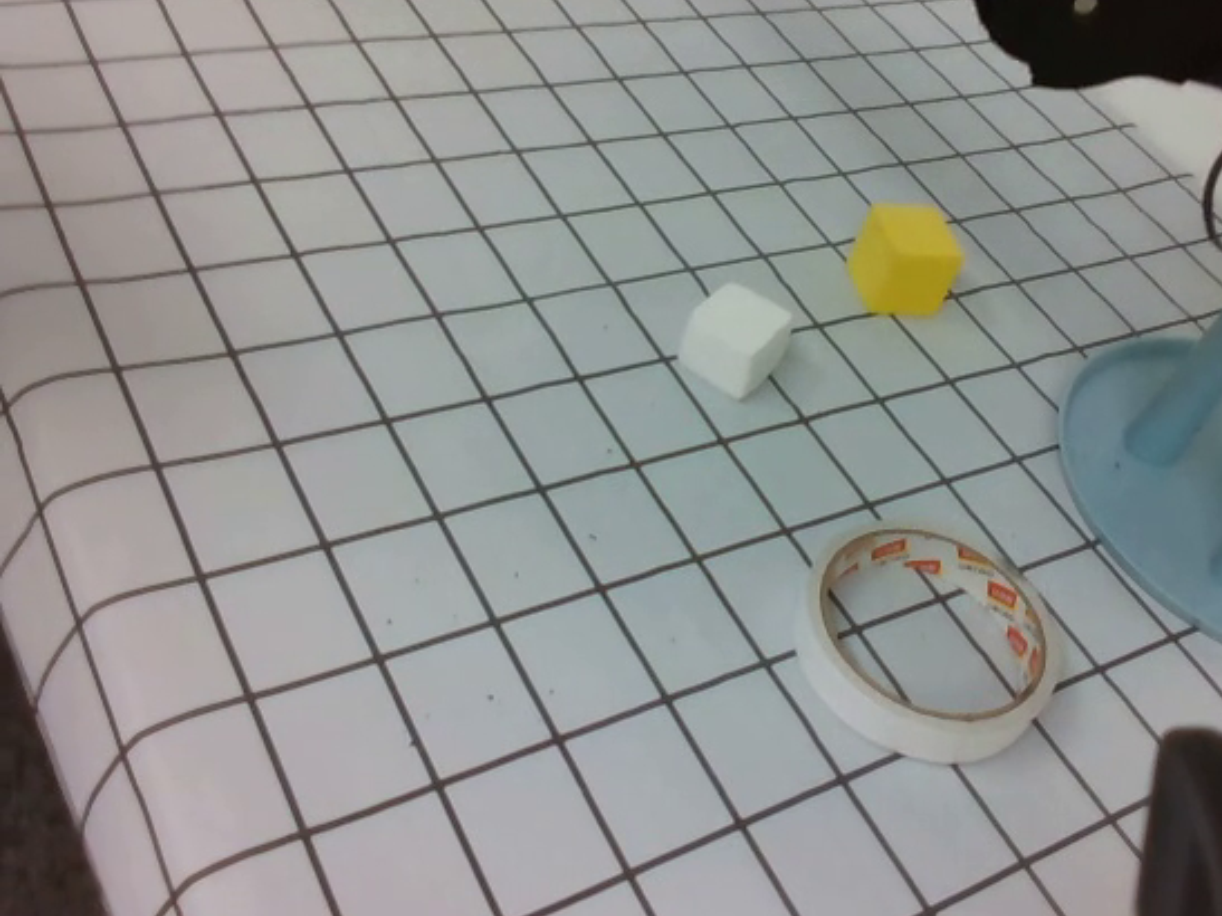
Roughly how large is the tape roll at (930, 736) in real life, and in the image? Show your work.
True span ≈ 8.5 cm
Edges: (808, 593), (1046, 700)
Apparent span = sqrt((1046 - 808)^2 + (700 - 593)^2) = 261 px
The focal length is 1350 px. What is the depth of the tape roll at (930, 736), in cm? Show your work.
Depth = focal length * true span / apparent span = 1350 * 8.5 / 261 = 44.0 cm
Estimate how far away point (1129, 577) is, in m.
0.52
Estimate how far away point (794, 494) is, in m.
0.51
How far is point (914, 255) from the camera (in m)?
0.58
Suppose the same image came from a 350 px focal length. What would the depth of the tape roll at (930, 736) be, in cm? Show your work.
Depth = focal length * true span / apparent span = 350 * 8.5 / 261 = 11.4 cm
